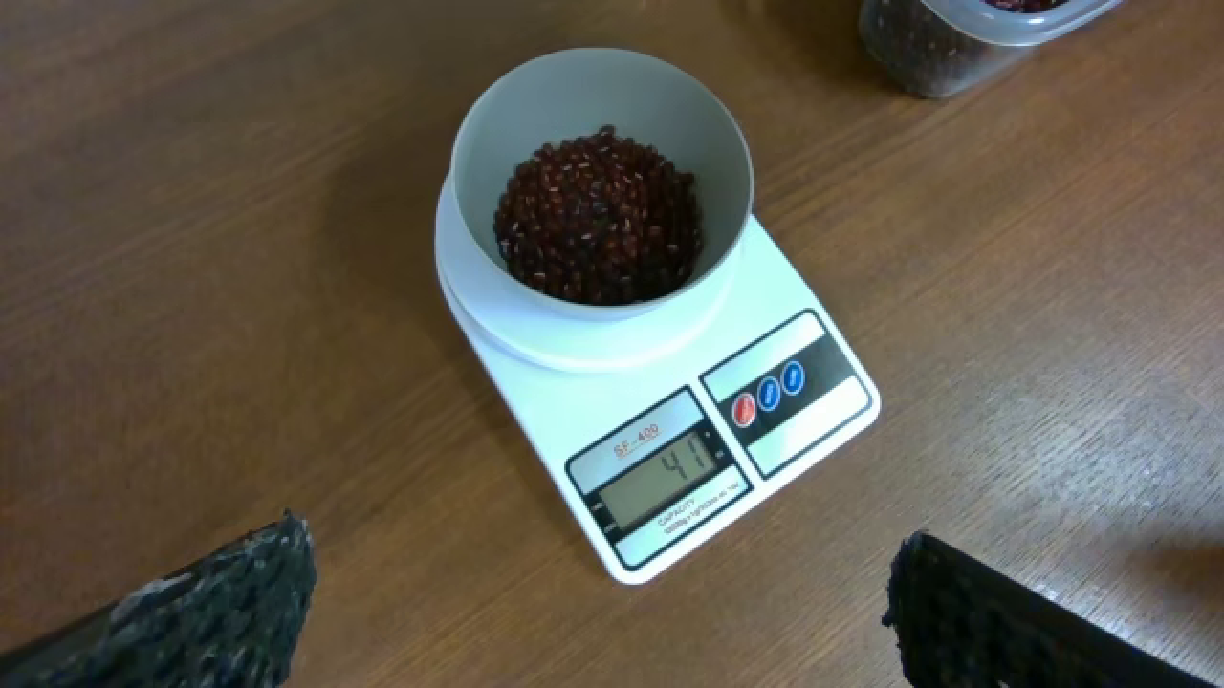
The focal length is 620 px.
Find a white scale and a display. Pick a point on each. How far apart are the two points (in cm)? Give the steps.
White scale: at (681, 404), depth ≈ 28.4 cm
Display: at (677, 467), depth ≈ 27.8 cm
Difference in the image plane ≈ 2.8 cm
Depth difference = 28.4 - 27.8 = 0.6 cm
Total distance = sqrt(difference in the image plane^2 + depth difference^2) = sqrt(2.8^2 + 0.6^2) = 2.9 cm
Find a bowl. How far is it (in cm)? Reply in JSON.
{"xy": [580, 88], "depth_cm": 27.6}
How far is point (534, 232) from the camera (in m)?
0.277
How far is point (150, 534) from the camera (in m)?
0.273
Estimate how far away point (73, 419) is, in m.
0.287
